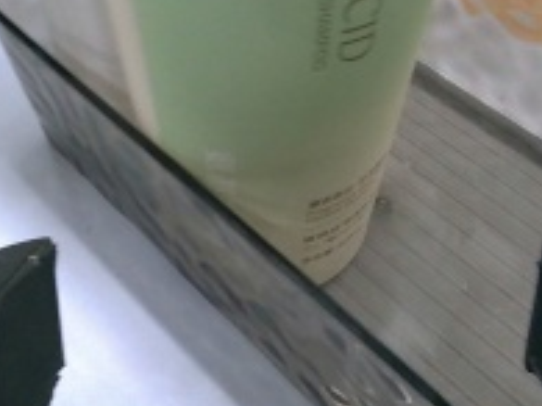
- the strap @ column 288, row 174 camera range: No strap in this image
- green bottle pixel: column 279, row 57
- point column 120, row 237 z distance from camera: 23.2 cm
